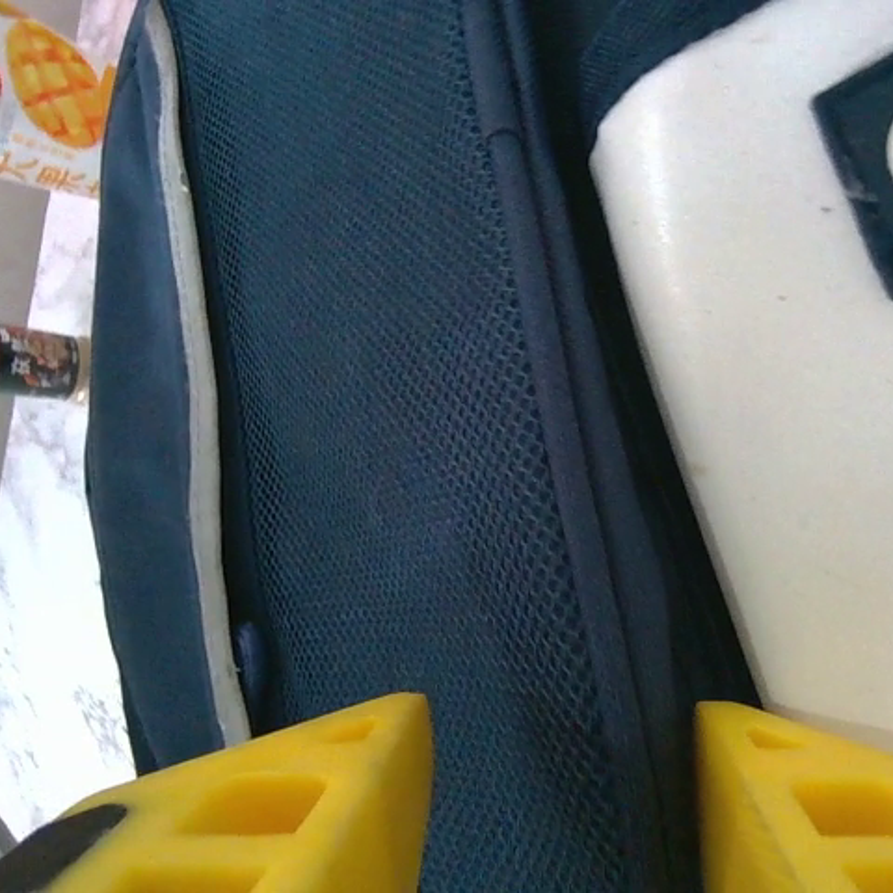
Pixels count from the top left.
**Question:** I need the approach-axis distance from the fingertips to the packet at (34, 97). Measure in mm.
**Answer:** 307

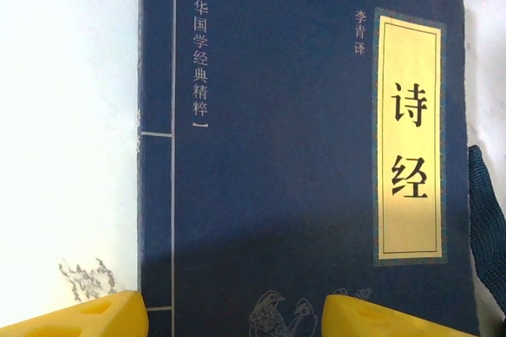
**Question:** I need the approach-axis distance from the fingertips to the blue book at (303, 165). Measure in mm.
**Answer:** 36

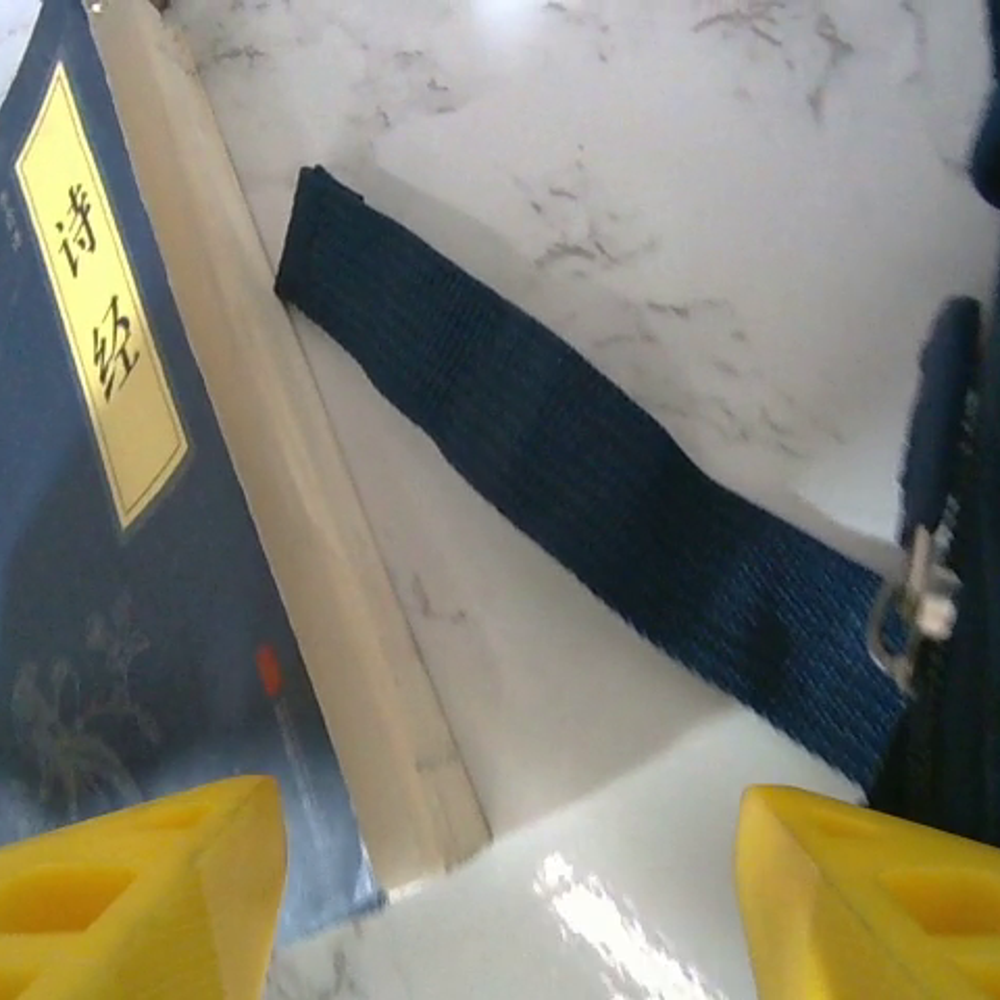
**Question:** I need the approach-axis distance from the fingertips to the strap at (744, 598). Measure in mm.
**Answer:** 23

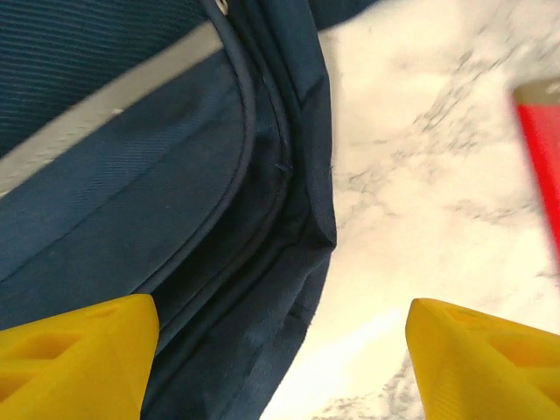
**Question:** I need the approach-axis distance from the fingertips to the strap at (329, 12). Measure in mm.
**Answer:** 176

